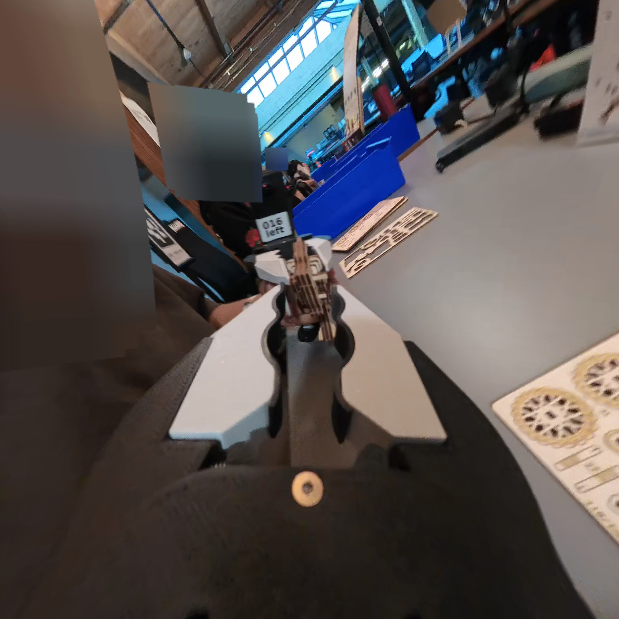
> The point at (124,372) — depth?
About 24.1 centimeters.
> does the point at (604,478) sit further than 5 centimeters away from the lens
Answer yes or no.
Yes.
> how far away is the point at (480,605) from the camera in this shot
The point at (480,605) sits about 3.8 centimeters away.
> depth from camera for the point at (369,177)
59.6 centimeters from the camera.
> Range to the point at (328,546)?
About 4.3 centimeters from the camera.
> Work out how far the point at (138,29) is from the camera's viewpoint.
Somewhere near 318.3 centimeters.
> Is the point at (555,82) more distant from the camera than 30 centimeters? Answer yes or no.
Yes.
